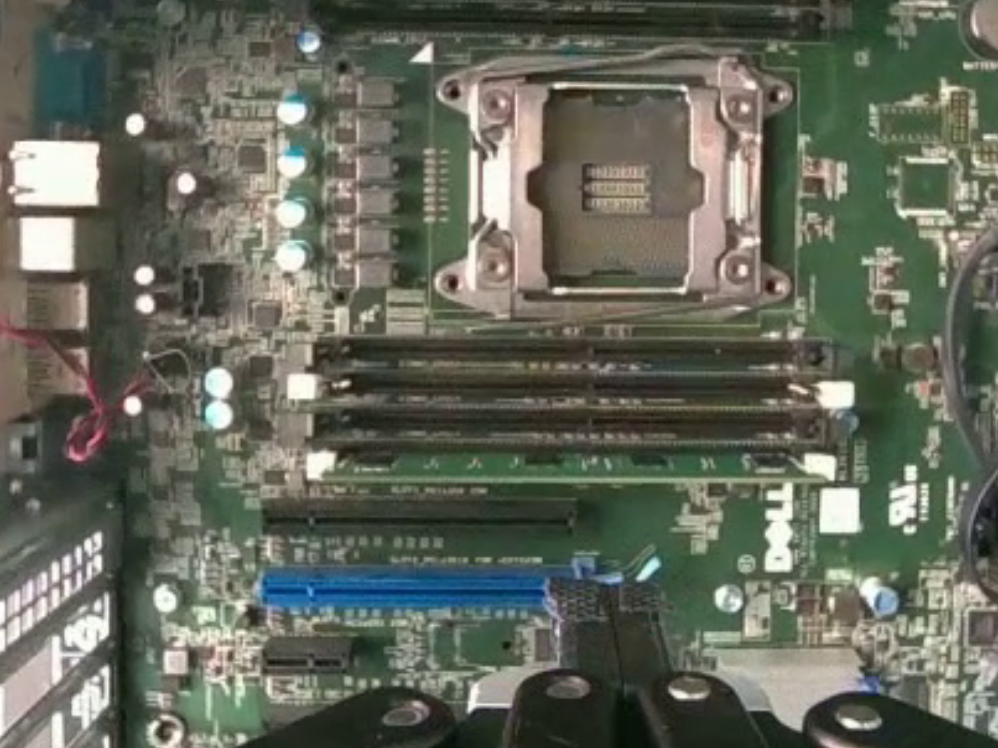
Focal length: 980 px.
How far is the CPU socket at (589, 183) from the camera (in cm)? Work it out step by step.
Physical size ≈ 8.4 cm
Edge pixels: (471, 183), (761, 183)
Size in the image = 761 - 471 = 290 px
Distance = focal length × physical size / size in the image = 980 × 8.4 / 290 = 28.4 cm
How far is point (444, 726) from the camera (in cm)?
9.6
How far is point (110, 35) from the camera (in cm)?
28.1
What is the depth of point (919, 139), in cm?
28.8
